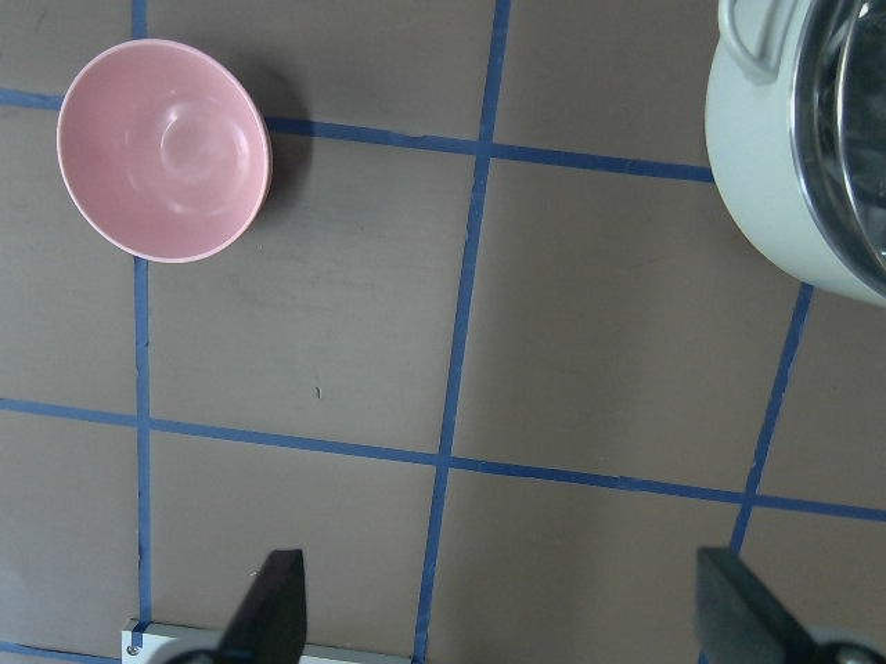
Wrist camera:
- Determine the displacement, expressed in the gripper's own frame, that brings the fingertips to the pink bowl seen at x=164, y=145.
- 20.5 cm left, then 15.6 cm up, then 29.3 cm forward
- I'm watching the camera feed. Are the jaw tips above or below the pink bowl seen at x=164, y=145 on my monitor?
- Below
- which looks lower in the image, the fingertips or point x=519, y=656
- Point x=519, y=656
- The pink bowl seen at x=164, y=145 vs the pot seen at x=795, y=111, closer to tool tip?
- The pot
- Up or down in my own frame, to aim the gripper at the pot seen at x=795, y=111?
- Up
